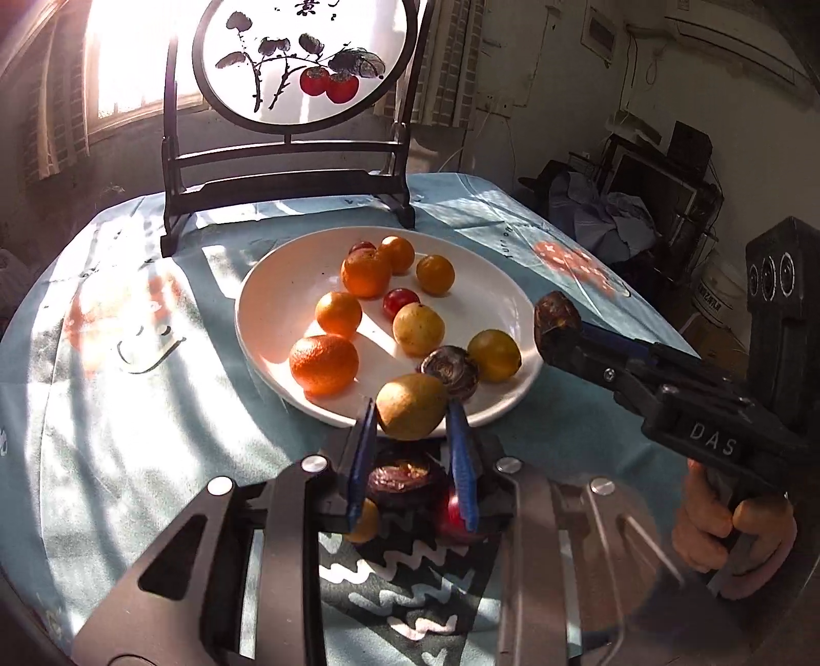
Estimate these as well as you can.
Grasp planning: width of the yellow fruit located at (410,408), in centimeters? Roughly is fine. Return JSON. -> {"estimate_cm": 3}
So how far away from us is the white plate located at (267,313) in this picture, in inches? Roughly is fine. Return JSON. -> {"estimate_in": 9}
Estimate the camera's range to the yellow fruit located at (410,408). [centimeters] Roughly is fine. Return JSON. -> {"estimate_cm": 11}
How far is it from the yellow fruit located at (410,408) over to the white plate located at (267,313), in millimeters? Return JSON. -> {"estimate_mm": 178}
